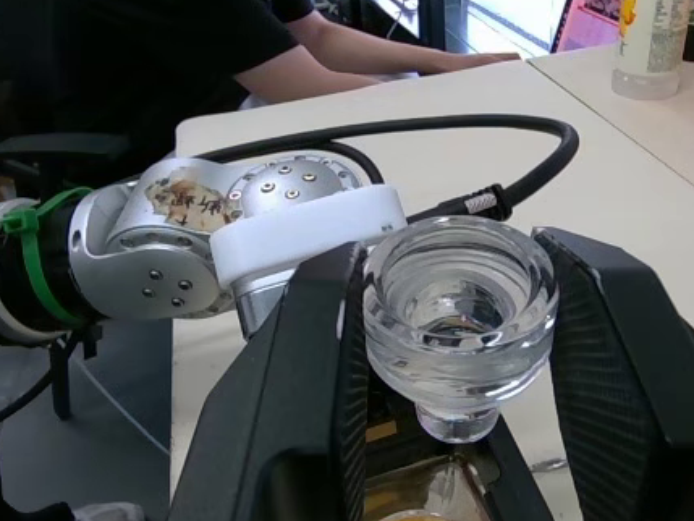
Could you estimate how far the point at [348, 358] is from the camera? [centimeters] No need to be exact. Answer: 7 centimeters.
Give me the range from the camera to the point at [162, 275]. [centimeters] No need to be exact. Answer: 25 centimeters.
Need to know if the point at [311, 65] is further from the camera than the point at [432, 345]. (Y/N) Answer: Y.
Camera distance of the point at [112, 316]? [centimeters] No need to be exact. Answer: 27 centimeters.
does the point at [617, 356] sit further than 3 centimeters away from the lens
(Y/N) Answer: Y.
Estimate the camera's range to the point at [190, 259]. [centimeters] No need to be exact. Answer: 24 centimeters.
